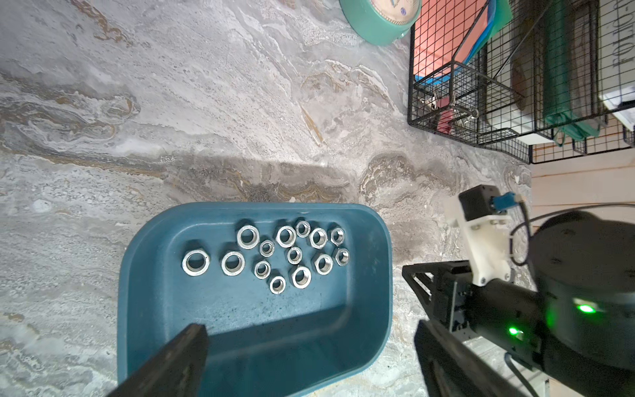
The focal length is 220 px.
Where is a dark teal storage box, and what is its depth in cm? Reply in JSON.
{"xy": [289, 342], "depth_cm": 25.6}
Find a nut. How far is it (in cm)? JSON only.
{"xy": [192, 270], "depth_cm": 21.4}
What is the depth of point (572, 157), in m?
0.487
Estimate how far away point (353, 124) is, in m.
0.310
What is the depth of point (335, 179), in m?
0.295
